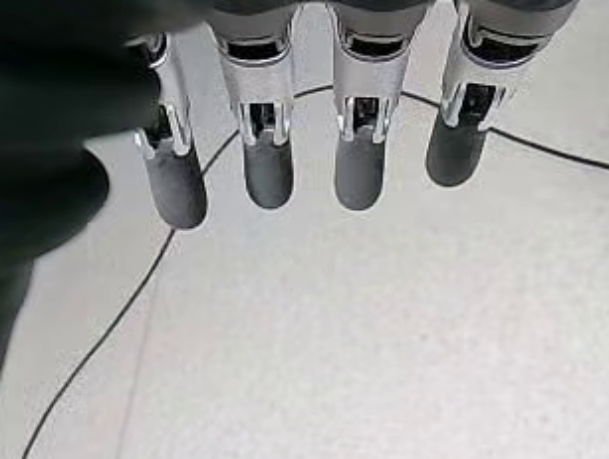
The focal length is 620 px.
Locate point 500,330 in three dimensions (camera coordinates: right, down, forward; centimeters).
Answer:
(16.9, 8.6, 53.2)

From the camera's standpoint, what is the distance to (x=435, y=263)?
1.988 ft

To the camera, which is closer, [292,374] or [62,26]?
[62,26]

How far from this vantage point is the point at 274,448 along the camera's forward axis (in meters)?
0.579

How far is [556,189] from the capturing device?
0.584 metres

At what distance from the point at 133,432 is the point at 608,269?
0.509 m

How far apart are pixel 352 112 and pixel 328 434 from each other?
0.444 metres

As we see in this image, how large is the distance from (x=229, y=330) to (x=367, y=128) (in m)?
0.548

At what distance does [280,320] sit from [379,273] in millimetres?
119

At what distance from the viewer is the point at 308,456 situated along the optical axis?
55.6 cm

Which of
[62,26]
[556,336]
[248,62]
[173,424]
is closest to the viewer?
[62,26]

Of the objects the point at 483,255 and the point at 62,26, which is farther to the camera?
the point at 483,255

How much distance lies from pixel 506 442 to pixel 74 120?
1.617ft

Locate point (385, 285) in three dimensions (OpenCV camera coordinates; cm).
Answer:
(8.1, 5.5, 62.2)

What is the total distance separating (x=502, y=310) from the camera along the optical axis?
0.543m

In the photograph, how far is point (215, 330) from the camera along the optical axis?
0.709 metres

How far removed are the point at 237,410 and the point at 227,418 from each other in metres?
0.014

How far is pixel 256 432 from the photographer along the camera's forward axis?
0.598m

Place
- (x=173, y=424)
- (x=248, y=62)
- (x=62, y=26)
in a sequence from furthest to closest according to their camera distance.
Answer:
1. (x=173, y=424)
2. (x=248, y=62)
3. (x=62, y=26)

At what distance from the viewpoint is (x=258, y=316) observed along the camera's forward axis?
683 mm

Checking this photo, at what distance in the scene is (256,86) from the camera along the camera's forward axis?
0.149 metres

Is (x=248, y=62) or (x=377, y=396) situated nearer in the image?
(x=248, y=62)

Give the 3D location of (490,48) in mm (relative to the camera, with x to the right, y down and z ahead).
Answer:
(37, -35, 133)
